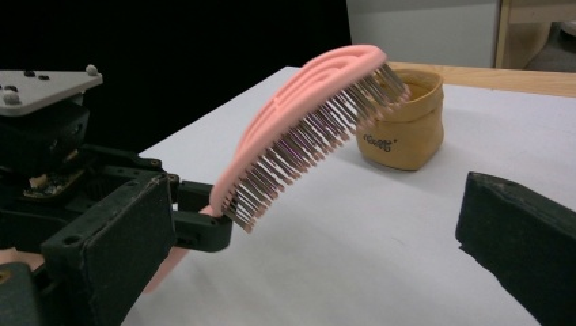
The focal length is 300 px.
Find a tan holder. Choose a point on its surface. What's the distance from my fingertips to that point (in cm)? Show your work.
Where the fingertips would meet: at (310, 180), depth: about 11.2 cm
Tan holder: at (401, 141), depth: about 26.5 cm
Ahead = object depth - fingertip depth = 26.5 - 11.2 = 15.3 cm
Right of the fingertips: about 9.4 cm
Down from the fingertips: about -2.5 cm
Distance = sqrt(ahead^2 + right^2 + down^2) = sqrt(15.3^2 + 9.4^2 + (-2.5)^2) = 18.1 cm
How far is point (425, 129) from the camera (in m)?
0.262
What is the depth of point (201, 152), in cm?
44.8
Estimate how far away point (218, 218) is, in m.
0.170
